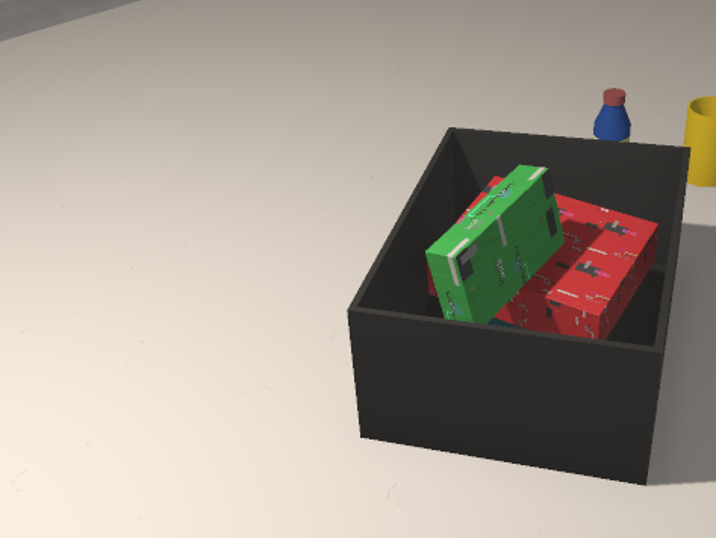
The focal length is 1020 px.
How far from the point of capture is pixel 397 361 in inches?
39.92

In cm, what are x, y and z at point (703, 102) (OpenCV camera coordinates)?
(49.8, -24.0, 145.9)

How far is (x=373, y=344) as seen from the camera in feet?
3.320

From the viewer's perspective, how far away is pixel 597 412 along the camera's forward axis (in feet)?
3.178

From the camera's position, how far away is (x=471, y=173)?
132.4 centimetres

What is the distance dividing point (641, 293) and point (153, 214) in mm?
711

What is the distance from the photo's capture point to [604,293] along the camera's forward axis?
1.088 m

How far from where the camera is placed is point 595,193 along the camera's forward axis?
128.1 cm

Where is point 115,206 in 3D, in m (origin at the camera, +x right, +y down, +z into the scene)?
(-0.361, -0.093, 1.546)

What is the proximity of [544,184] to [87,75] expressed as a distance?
1.169m

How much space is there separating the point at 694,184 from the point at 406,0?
3.046 feet

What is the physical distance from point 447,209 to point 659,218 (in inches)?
10.54

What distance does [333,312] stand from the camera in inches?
50.47

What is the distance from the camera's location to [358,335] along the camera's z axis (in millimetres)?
1012

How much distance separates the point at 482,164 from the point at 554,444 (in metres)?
0.434

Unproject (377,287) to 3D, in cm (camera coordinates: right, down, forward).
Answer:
(2.1, 1.9, 106.2)

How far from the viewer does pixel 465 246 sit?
39.69 inches

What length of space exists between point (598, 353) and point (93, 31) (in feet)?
5.142
